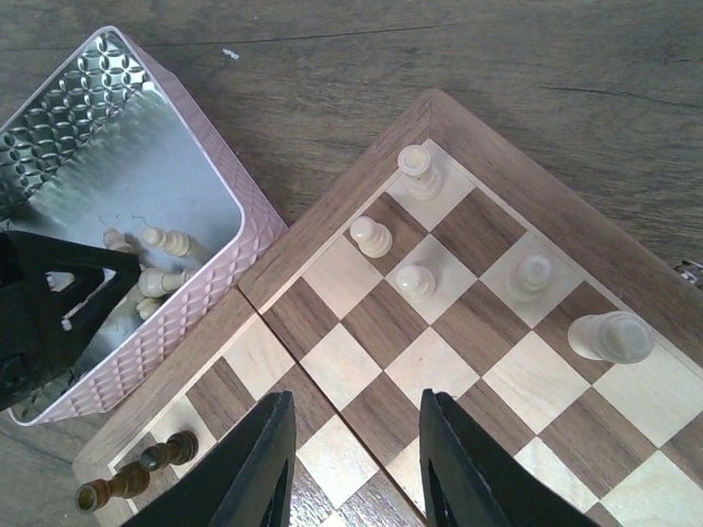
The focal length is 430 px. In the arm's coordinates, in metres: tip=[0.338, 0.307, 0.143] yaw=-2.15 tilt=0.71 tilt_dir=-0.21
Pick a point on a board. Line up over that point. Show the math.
Board: at (606, 433)
Going straight down, the gripper lands at: (424, 387)
Error right in the image ≈ 0.071 m
Error up in the image ≈ -0.016 m
Image right, in the arm's axes = (cos(yaw), sin(yaw)) = (cos(-2.15), sin(-2.15)) = (-0.547, -0.837)
Image up, in the arm's axes = (-sin(yaw), cos(yaw)) = (0.837, -0.547)
Move = error right × image right + error up × image up = 0.071 × (-0.547, -0.837) + (-0.016) × (0.837, -0.547) = (-0.052, -0.051) m
Target = tip + move = (0.338, 0.307) + (-0.052, -0.051) = (0.286, 0.256) m
Distance to move = √((-0.052)² + (-0.051)²) = 0.073 m
Lined up already (within 0.02 m)? 0.073 ≥ 0.02, so no
